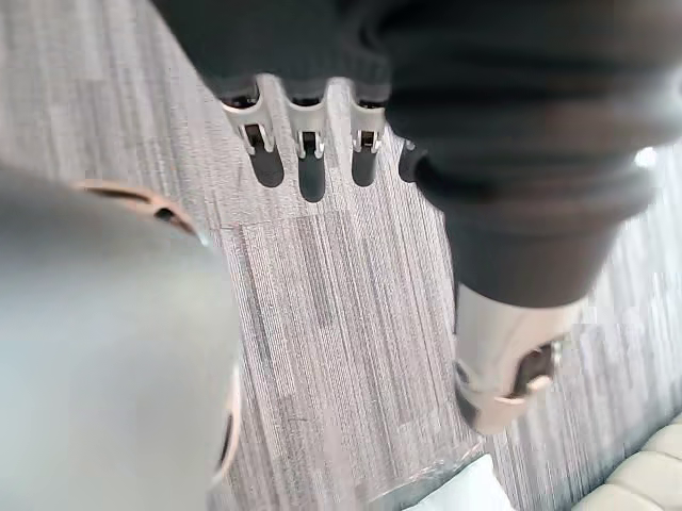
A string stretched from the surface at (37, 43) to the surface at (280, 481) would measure 0.75 m.
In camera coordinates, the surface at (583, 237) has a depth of 0.06 m.
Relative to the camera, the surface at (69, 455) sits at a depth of 0.08 m.
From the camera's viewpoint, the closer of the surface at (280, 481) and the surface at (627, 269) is the surface at (280, 481).
